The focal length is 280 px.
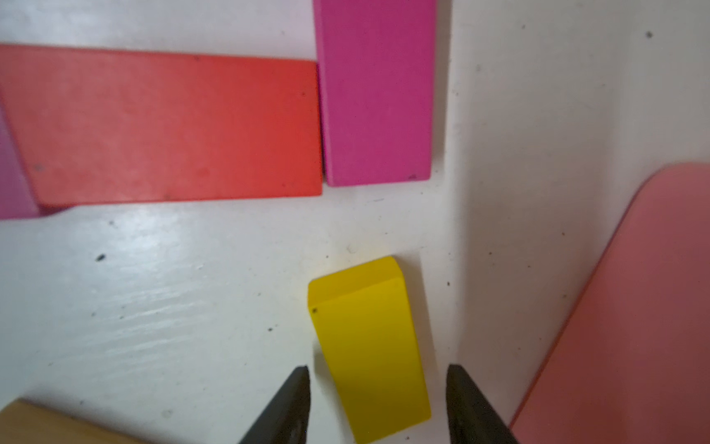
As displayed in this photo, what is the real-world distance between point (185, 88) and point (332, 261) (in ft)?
0.194

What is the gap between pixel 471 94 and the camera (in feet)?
0.282

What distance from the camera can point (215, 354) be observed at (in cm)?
10.0

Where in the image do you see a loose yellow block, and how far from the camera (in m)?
[371,348], 0.088 m

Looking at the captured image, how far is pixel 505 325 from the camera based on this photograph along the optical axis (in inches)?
4.72

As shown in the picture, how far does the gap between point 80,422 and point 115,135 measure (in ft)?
0.306

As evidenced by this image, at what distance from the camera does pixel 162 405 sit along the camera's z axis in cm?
10.2

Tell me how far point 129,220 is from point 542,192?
136 mm

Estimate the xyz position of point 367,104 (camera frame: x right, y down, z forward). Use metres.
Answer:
(0.004, -0.028, 0.071)

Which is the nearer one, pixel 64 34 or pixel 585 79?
pixel 64 34

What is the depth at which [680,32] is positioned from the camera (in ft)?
0.299

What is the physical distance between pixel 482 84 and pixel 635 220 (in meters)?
0.081

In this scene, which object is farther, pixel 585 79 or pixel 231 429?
pixel 231 429

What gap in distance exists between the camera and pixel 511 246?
0.352ft

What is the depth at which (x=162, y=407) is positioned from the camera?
4.01 inches

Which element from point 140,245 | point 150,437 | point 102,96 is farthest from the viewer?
point 150,437

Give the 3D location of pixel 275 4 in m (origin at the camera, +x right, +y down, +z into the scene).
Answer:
(-0.020, -0.051, 0.072)

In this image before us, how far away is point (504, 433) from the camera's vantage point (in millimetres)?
65
